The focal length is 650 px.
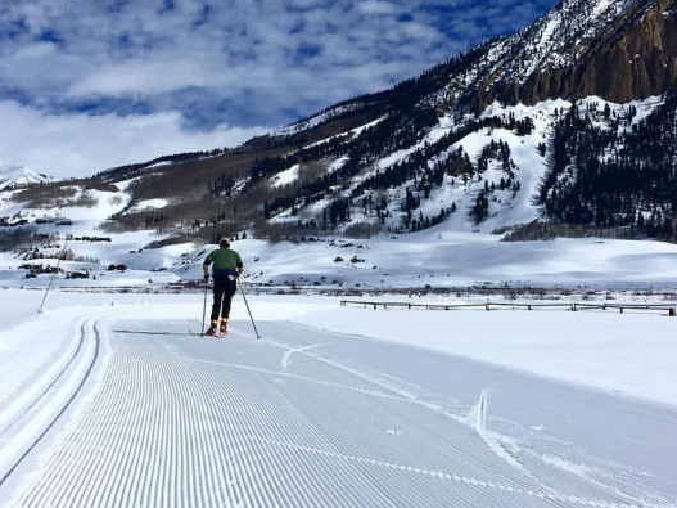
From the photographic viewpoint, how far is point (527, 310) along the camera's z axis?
31.0m

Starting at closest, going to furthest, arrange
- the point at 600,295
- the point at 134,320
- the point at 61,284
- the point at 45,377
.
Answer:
the point at 45,377 < the point at 134,320 < the point at 600,295 < the point at 61,284

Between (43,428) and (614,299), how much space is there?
169ft

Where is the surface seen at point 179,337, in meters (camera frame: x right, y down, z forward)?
(-3.07, 1.62, 12.52)

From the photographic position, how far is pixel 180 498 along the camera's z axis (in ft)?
10.6

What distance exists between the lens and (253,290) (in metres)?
67.4

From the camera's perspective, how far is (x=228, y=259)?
1340 centimetres

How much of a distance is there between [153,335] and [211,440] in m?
8.90

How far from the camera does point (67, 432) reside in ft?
14.5

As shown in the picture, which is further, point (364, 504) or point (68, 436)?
point (68, 436)

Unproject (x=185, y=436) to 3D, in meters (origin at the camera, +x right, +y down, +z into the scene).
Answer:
(-1.07, 1.27, 4.54)

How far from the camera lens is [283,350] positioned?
10.6 m

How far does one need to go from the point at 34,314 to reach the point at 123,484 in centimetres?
1520

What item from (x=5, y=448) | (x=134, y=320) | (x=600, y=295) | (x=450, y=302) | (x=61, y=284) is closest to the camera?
(x=5, y=448)

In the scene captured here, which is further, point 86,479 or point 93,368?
point 93,368

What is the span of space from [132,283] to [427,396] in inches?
3016

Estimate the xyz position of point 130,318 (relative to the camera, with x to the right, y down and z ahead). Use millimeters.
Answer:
(-5901, 1833, 18375)

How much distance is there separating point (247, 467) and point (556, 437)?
2.32 meters

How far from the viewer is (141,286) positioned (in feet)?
238

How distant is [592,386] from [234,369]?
13.8ft

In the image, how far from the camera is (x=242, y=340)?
1237cm

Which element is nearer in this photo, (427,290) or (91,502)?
(91,502)

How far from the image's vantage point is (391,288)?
7311 centimetres
